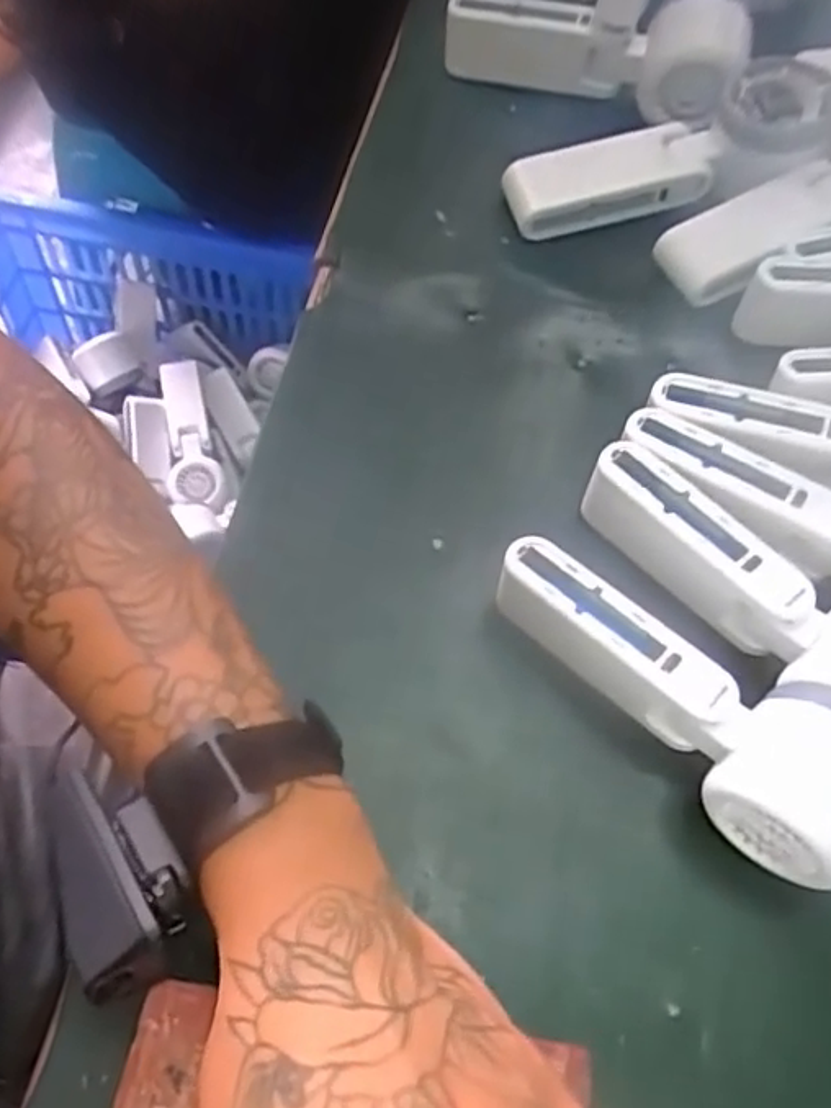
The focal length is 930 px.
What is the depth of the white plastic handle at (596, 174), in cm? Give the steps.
Opposite edges: (507, 206), (716, 154)
Physical size ≈ 11.0 cm
Apparent size = √((716 - 507)² + (206 - 154)²) = 215 px
Distance = focal length × physical size / apparent size = 930 × 11.0 / 215 = 47.6 cm
